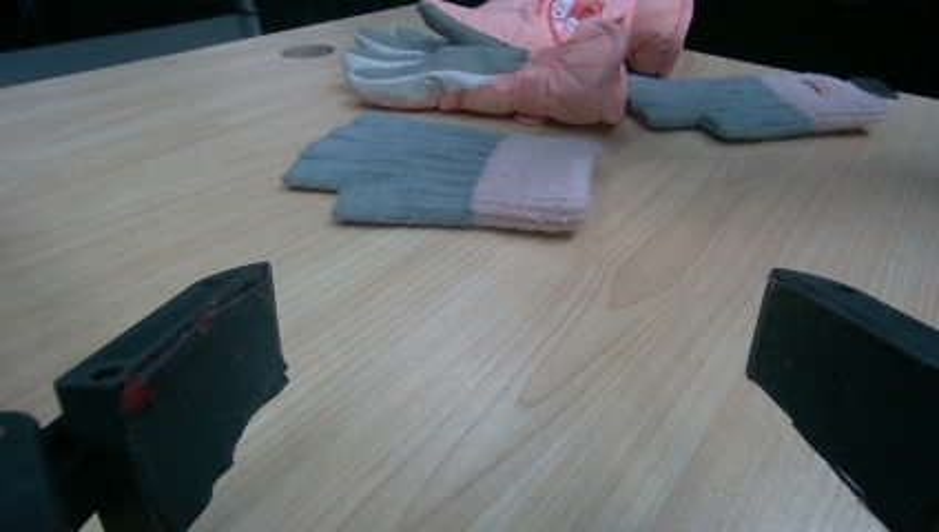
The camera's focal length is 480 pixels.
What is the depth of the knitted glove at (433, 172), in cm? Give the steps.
True size ~ 15.4 cm
Opposite edges: (294, 164), (590, 181)
Size in pixels = sqrt((590 - 294)**2 + (181 - 164)**2) = 296 px
Distance from the camera = focal length * true size / size in pixels = 480 * 15.4 / 296 = 25.0 cm
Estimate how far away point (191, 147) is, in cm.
29.2
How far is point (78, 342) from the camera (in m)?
0.168
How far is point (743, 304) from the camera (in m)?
0.186
